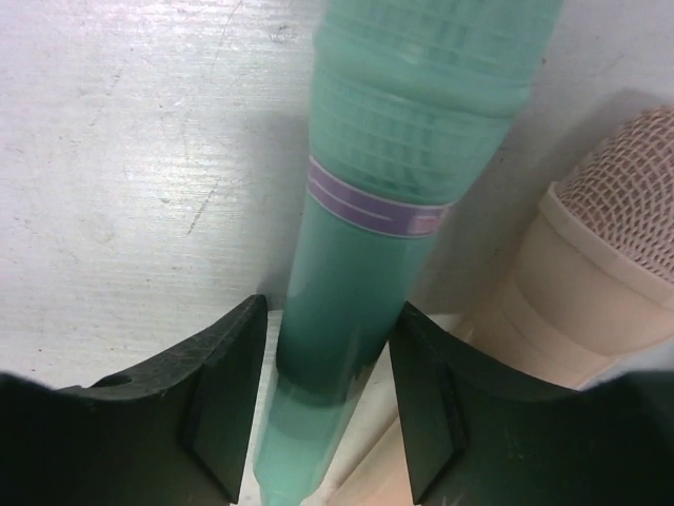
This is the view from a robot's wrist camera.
the point at (567, 23) further from lens than the point at (359, 118)
Reply YES or NO. YES.
Based on this photo, what's the distance between the point at (359, 118) and the point at (592, 203)? About 57 mm.
Of the point at (253, 362) and the point at (322, 75), which has the smaller depth? The point at (322, 75).
